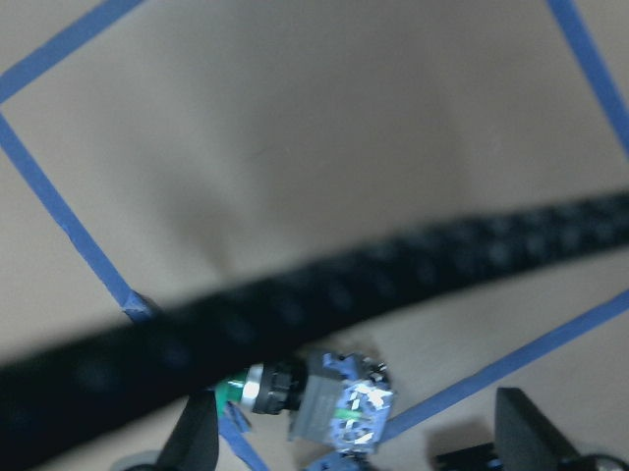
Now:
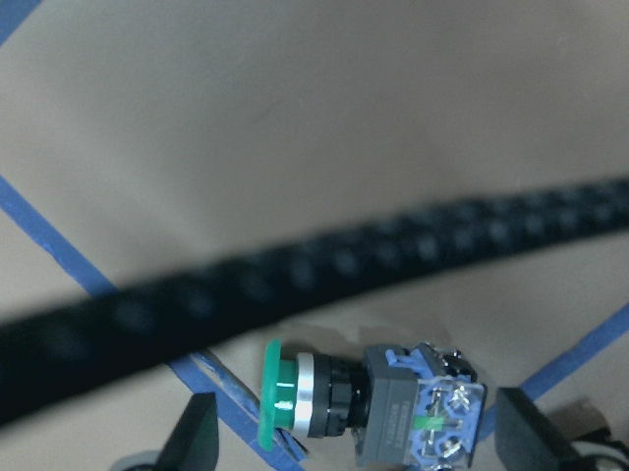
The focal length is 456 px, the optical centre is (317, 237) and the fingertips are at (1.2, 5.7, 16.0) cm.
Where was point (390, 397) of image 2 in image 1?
[319, 390]
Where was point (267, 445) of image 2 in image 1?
[219, 416]
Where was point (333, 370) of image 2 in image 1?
[279, 362]
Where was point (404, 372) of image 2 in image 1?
[334, 372]
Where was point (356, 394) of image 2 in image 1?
[294, 384]
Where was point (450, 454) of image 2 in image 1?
[362, 442]
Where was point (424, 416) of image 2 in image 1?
[344, 409]
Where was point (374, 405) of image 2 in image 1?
[307, 395]
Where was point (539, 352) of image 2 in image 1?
[448, 374]
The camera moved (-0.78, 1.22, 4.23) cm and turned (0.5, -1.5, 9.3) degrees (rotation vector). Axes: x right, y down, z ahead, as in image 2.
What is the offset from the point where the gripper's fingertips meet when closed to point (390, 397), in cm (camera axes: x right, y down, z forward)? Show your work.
Match in image 1: (319, 390)
Lens distortion: small
With the camera's turn undone = (319, 390) rotated by (-0.5, 1.5, -9.3) degrees = (356, 391)
Shift in x = 356 - 390 = -34 px
Pixels from centre = 356 - 317 = 39 px
Depth = (focal length * move right - pixels from centre * move ahead) / shift = (456 * (-0.78) - 39 * 4.23) / (-34) = (-355.68 - 164.97) / (-34) = -520.65 / (-34) = 15.3 cm
Right of the camera = (x - centre x) * depth / focal length = (390 - 317) * 15.3 / 456 = 2.4 cm
Down from the camera = (y - centre y) * depth / focal length = (397 - 237) * 15.3 / 456 = 5.4 cm
Offset = (right, down, depth) - fingertips = (2.4, 5.4, 15.3) - (1.2, 5.7, 16.0) = (1.2, -0.3, -0.7) cm
If I closed now, would that point be between the fingertips? yes
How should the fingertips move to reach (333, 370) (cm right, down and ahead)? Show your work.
Match in image 1: (279, 362)
Lens distortion: small
With the camera's turn undone = (279, 362) rotated by (-0.5, 1.5, -9.3) degrees = (312, 370)
Shift in x = 312 - 333 = -21 px
Pixels from centre = 312 - 317 = -5 px
Depth = (focal length * move right - pixels from centre * move ahead) / shift = (456 * (-0.78) - (-5) * 4.23) / (-21) = (-355.68 - (-21.15)) / (-21) = -334.53 / (-21) = 15.9 cm
Right of the camera = (x - centre x) * depth / focal length = (333 - 317) * 15.9 / 456 = 0.6 cm
Down from the camera = (y - centre y) * depth / focal length = (370 - 237) * 15.9 / 456 = 4.6 cm
Offset = (right, down, depth) - fingertips = (0.6, 4.6, 15.9) - (1.2, 5.7, 16.0) = (-0.6, -1.1, -0.1) cm
If I closed now, would that point be between the fingertips? maybe
